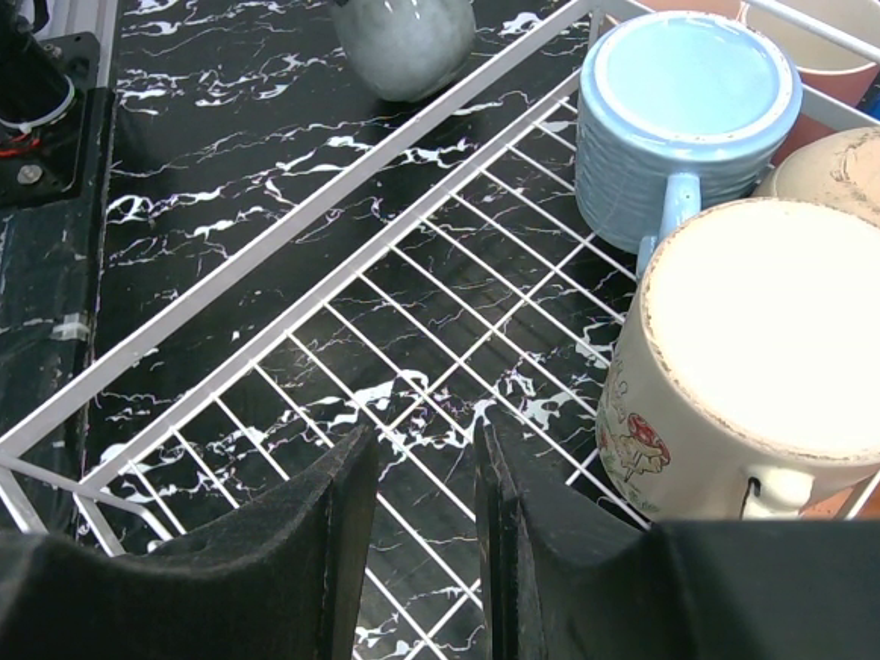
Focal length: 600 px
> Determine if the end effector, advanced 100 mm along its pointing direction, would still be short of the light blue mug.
yes
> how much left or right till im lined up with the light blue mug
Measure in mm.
Around 117 mm right.
